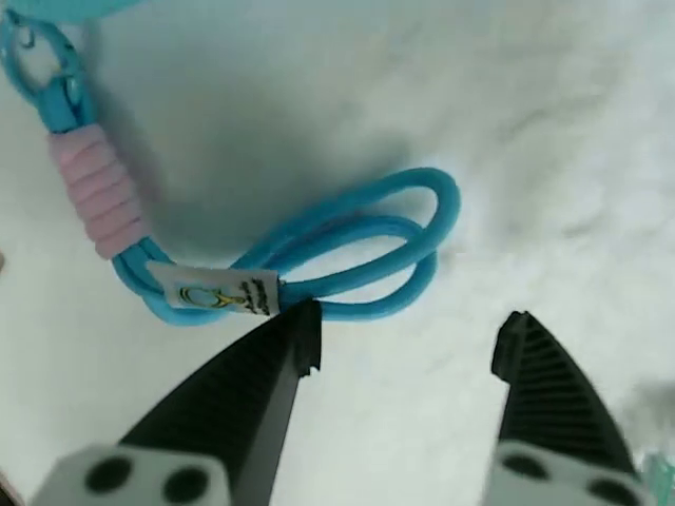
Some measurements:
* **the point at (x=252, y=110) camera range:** 12.4 cm.
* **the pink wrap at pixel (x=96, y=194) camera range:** 12.9 cm.
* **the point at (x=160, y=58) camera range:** 11.9 cm.
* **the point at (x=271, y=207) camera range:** 13.4 cm.
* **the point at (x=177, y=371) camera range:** 15.7 cm.
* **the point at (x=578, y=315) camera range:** 14.5 cm.
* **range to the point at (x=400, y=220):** 13.3 cm.
